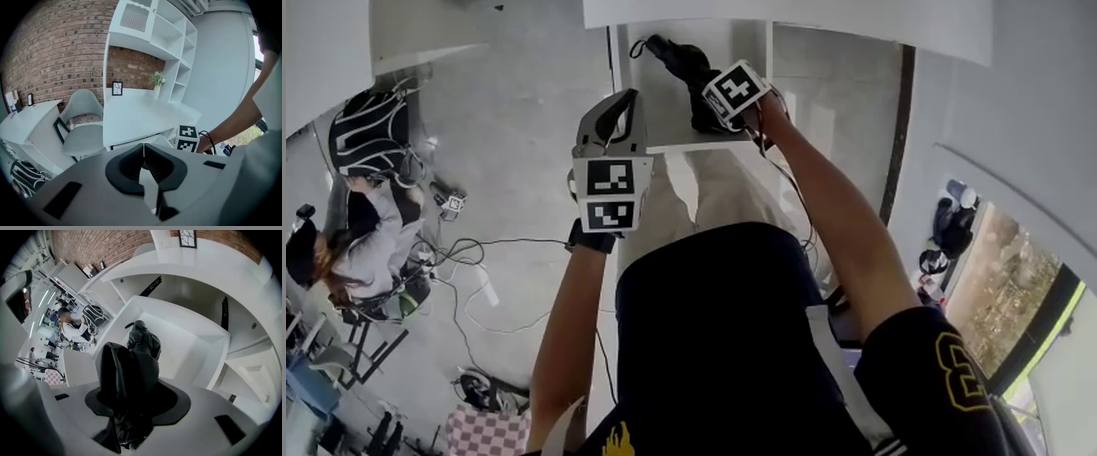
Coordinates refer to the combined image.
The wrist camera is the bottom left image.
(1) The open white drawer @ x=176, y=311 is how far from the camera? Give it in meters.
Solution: 0.169
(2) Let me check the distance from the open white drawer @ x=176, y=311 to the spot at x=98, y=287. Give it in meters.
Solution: 0.773
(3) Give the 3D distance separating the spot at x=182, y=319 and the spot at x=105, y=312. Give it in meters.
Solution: 1.321
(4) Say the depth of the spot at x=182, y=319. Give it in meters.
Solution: 0.178
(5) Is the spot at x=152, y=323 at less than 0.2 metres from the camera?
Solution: No
